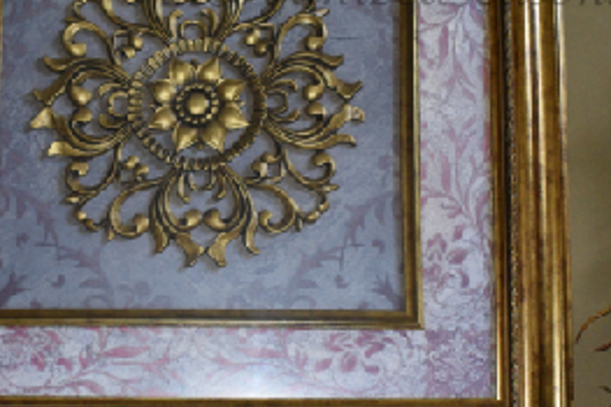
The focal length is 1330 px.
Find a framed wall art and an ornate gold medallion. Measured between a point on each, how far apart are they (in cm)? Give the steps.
Framed wall art: at (200, 131), depth ≈ 157.8 cm
Ornate gold medallion: at (196, 108), depth ≈ 158.2 cm
Offset in the image plane ≈ 2.9 cm
Depth offset = 158.2 - 157.8 = 0.4 cm
Total distance = √(offset in the image plane² + depth offset²) = √(2.9² + 0.4²) = 2.9 cm
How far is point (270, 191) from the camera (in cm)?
156.9
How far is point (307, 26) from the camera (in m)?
1.608
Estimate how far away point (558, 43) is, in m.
1.593
